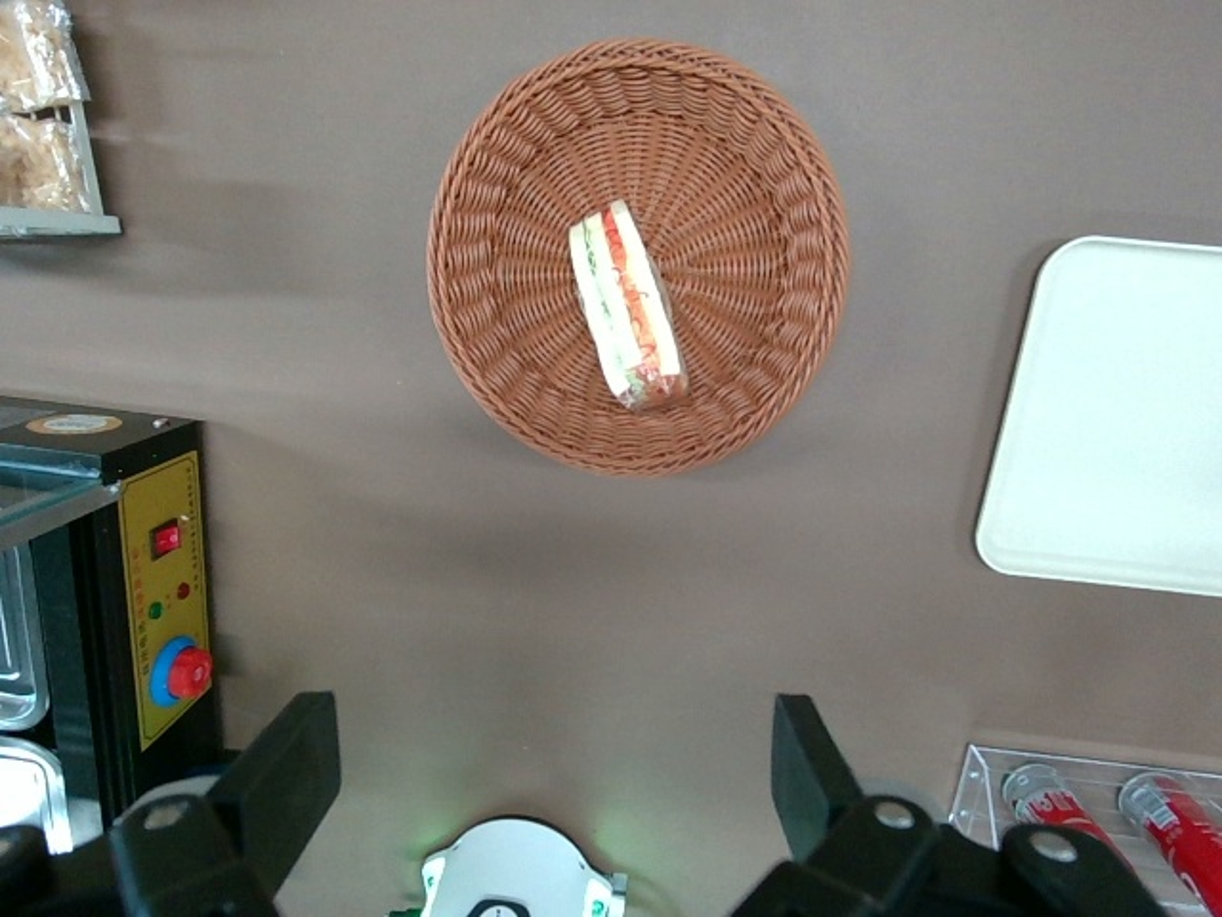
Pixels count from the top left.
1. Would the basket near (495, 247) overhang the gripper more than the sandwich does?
Yes
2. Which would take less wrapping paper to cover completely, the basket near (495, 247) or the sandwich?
The sandwich
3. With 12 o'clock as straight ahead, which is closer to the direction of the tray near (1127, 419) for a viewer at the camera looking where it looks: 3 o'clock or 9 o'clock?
3 o'clock
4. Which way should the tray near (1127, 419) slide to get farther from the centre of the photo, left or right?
Right
